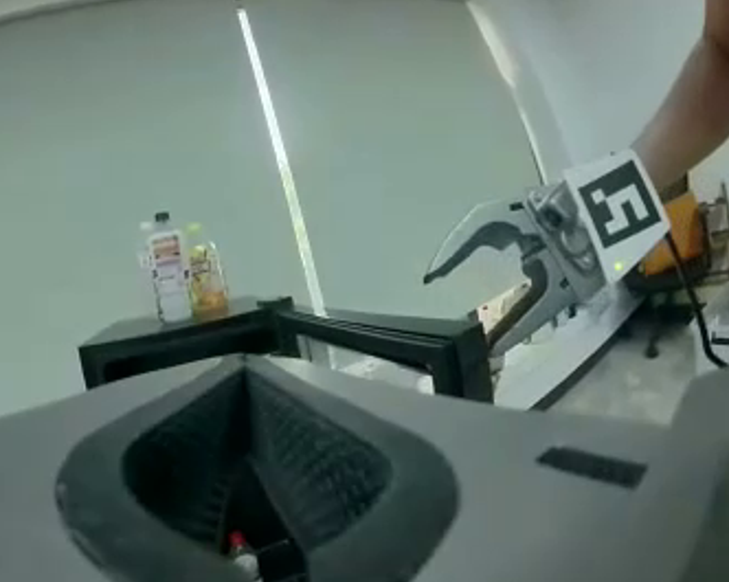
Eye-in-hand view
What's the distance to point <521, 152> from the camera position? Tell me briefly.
Approximately 2.09 m.
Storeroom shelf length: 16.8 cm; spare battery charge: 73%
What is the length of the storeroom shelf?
16.8 cm
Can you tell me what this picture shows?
A gripper with a black-and-white square marker is held near a black frame, with two bottles standing on a dark surface to the left and a pale wall behind.
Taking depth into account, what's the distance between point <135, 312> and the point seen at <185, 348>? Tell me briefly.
Roughly 0.77 m.
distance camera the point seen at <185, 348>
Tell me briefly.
I'd say 0.53 m.
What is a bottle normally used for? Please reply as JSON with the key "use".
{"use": "holding liquids"}
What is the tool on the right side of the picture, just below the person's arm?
A two-fingered gripper
